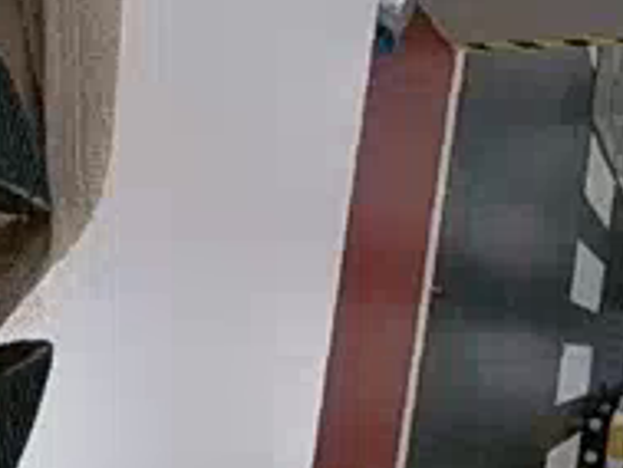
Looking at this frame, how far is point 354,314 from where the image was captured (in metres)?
2.531

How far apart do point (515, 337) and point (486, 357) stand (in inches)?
25.14

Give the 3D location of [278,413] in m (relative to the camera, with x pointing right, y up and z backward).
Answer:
(-0.021, -0.114, -0.449)

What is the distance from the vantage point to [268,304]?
17.03 inches

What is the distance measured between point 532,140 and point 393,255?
219.5 cm

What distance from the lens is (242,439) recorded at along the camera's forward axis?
0.419 metres

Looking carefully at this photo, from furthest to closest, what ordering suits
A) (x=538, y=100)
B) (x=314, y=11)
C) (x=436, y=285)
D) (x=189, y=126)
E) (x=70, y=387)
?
(x=538, y=100) → (x=436, y=285) → (x=314, y=11) → (x=189, y=126) → (x=70, y=387)

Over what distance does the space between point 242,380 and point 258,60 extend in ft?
0.602

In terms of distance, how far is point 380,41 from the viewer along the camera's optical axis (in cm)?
223.2

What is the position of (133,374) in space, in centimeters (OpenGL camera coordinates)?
(-8.6, -6.8, -34.0)

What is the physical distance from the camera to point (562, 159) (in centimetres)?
546.8

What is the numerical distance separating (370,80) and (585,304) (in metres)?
5.396

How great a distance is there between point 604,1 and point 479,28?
490mm

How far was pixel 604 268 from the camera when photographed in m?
8.033

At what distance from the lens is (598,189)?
7.070 metres

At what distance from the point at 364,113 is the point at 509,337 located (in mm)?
2573

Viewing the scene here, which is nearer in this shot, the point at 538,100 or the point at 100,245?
the point at 100,245

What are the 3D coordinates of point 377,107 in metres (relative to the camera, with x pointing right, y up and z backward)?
(0.229, 0.441, -2.536)

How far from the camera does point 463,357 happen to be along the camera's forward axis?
12.180 feet

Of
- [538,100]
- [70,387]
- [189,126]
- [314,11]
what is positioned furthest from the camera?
[538,100]

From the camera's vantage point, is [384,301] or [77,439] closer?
[77,439]

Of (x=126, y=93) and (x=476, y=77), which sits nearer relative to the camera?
(x=126, y=93)

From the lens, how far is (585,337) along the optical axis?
7.289 meters
